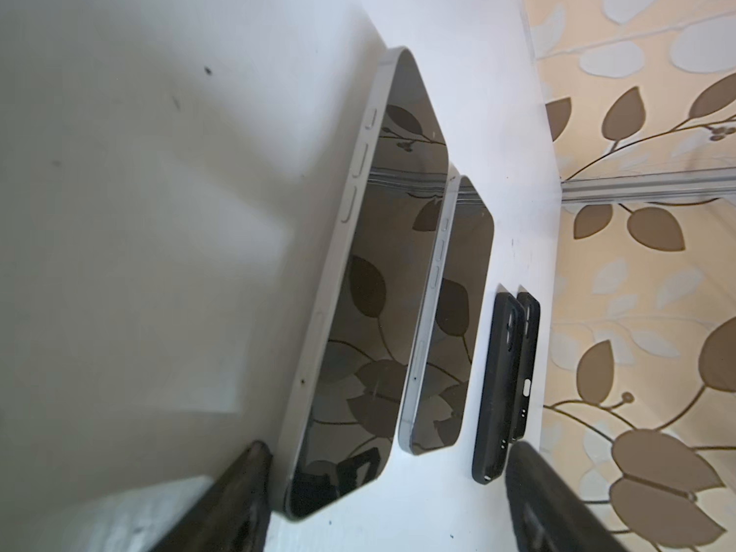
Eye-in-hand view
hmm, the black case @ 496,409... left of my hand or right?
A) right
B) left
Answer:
A
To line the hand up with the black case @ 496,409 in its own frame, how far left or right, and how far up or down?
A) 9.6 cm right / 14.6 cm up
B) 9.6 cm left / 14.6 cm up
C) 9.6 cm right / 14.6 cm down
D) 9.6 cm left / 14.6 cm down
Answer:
C
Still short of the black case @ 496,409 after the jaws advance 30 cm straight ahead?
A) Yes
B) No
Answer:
B
